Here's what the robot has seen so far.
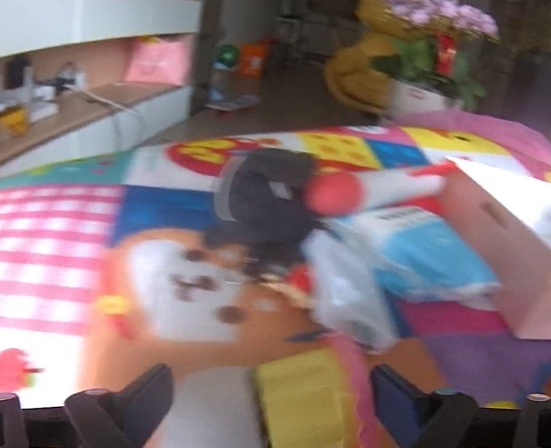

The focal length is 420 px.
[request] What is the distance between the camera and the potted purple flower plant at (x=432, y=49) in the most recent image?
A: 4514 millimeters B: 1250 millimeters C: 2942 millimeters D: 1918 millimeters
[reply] B
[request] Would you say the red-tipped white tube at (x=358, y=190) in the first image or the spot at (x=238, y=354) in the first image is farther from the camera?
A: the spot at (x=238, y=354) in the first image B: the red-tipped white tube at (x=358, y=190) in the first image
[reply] B
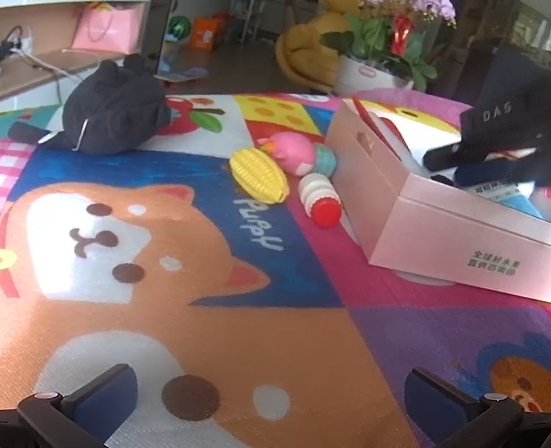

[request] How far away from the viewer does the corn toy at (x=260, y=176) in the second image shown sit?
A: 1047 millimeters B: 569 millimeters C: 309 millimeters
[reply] C
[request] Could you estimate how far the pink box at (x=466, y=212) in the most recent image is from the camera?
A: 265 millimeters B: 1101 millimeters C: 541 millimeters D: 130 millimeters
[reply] A
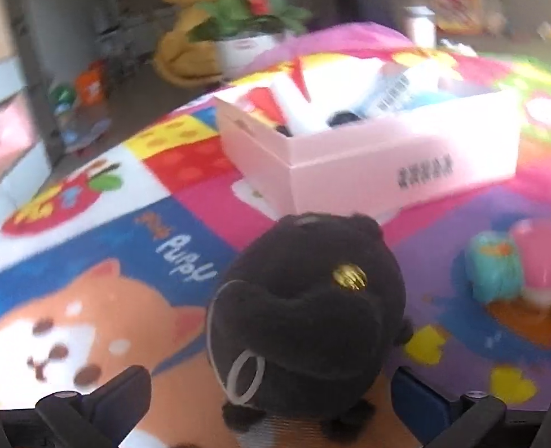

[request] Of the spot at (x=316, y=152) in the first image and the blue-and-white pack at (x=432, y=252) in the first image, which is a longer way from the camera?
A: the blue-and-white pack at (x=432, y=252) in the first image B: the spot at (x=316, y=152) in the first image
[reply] B
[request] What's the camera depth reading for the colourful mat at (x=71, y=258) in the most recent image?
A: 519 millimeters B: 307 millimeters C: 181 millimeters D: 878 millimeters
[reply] B
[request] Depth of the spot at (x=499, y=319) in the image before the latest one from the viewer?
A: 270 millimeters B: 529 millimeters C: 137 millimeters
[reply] A
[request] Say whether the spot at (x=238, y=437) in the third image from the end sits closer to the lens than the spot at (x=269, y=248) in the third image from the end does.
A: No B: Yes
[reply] B
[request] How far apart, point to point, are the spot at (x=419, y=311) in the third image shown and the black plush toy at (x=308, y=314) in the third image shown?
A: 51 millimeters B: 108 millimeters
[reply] B
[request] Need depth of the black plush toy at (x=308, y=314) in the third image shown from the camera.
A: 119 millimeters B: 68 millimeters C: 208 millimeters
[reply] A
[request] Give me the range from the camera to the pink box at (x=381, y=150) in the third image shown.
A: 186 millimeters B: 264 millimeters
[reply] B
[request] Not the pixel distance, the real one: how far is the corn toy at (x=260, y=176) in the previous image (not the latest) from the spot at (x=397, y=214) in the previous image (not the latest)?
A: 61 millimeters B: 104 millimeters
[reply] B
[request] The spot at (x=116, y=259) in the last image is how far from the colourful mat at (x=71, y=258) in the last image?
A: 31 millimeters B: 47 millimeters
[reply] B
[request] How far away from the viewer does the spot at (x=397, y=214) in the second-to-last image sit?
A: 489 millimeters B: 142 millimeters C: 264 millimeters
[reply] C
